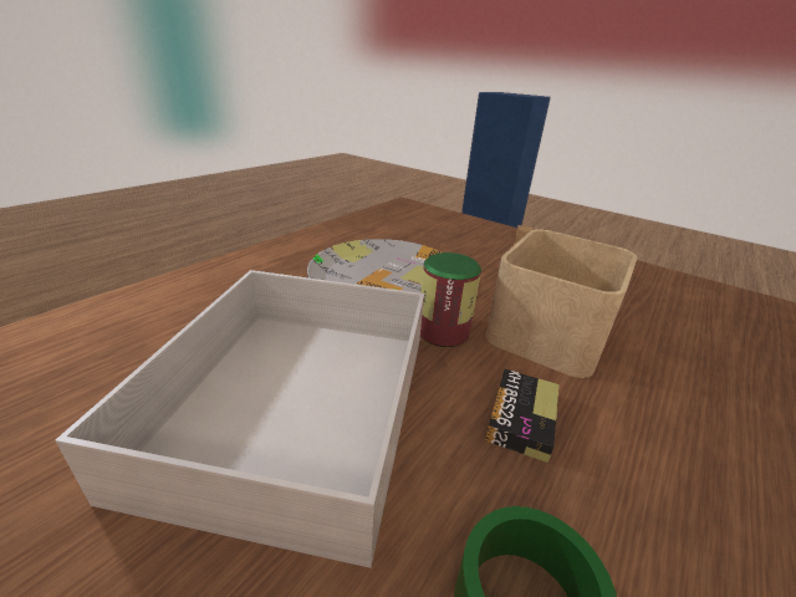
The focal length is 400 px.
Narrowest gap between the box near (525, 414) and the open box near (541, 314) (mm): 55
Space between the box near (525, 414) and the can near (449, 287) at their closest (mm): 80
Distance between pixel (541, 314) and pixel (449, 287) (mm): 118
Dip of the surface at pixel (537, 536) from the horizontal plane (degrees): 90
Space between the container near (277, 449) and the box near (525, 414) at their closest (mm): 86
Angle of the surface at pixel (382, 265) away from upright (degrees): 90
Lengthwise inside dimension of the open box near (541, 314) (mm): 156
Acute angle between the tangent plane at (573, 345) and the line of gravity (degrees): 0
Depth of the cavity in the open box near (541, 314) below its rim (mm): 115
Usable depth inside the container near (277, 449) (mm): 74
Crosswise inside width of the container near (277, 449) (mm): 225
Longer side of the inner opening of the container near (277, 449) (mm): 277
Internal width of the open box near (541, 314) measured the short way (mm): 135
